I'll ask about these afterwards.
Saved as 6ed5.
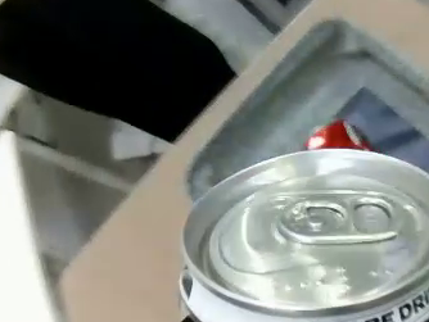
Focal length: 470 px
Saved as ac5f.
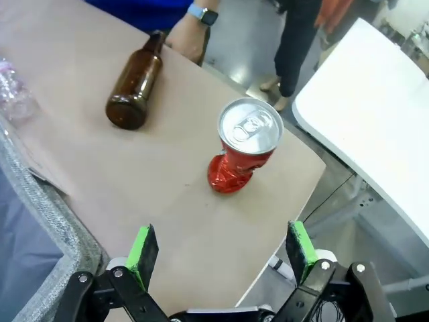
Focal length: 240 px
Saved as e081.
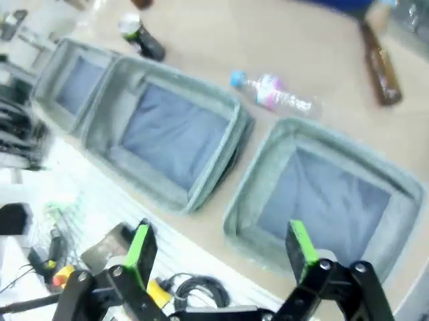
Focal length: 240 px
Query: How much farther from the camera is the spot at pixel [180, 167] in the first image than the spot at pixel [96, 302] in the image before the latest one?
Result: 48.7 cm
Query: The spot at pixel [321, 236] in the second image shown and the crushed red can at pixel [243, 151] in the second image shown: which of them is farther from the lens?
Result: the spot at pixel [321, 236] in the second image shown
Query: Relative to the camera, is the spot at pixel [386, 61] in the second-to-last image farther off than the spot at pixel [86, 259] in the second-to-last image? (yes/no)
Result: yes
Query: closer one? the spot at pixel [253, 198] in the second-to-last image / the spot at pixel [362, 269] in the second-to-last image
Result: the spot at pixel [362, 269] in the second-to-last image
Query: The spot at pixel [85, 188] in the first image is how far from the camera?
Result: 228.2 cm
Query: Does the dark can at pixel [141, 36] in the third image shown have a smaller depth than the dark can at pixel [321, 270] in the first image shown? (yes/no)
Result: no
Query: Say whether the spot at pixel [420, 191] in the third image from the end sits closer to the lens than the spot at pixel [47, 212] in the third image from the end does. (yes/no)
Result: yes
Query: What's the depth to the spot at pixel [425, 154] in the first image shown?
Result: 37.0 cm
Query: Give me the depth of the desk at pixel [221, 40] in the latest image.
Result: 49.5 cm
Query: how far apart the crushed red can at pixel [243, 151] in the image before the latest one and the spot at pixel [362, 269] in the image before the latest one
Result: 11.8 cm
